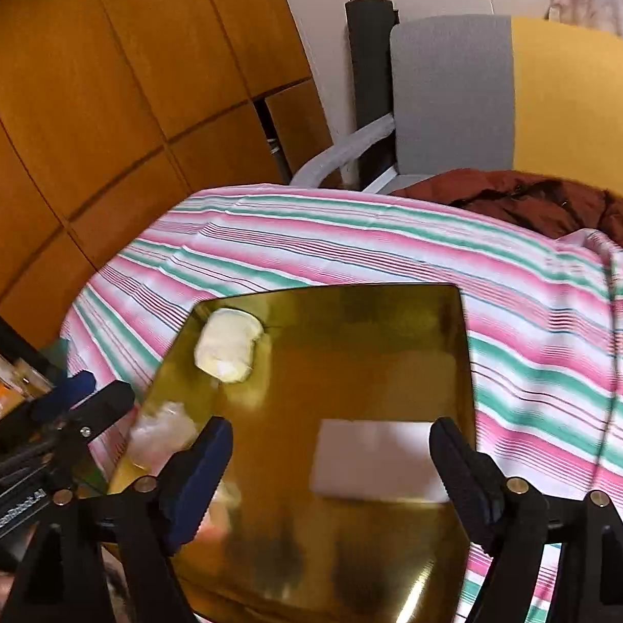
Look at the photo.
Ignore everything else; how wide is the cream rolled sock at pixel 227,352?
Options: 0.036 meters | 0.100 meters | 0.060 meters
0.060 meters

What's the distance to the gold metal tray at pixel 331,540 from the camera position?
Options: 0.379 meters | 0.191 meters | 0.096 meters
0.191 meters

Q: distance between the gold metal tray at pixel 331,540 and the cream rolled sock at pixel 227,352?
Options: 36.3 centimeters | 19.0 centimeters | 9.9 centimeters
19.0 centimeters

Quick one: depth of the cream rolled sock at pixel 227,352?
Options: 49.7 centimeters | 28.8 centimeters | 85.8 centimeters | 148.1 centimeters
28.8 centimeters

